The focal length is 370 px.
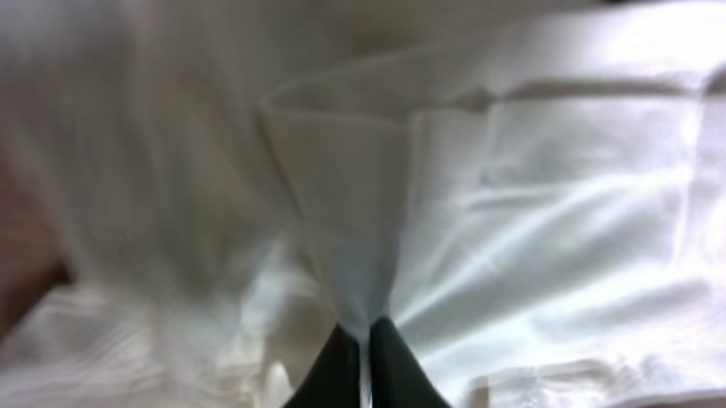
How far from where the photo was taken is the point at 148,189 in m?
0.100

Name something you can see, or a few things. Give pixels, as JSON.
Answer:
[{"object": "shirt", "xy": [545, 204]}]

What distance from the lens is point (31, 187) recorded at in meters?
0.092

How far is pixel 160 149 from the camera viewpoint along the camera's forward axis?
3.80 inches

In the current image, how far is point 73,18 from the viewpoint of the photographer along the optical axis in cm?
7.8

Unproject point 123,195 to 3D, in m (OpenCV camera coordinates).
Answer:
(-0.066, -0.002, 0.100)

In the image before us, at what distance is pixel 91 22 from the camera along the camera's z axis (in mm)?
80

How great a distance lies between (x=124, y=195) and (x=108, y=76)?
31 mm

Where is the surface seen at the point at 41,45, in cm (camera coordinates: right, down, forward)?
(-7.1, -3.5, 7.9)

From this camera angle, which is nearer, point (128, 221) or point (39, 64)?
point (39, 64)

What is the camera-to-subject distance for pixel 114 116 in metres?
0.090

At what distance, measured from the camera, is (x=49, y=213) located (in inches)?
3.80

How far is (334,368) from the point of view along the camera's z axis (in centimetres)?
6.5

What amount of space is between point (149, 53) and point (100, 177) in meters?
0.036
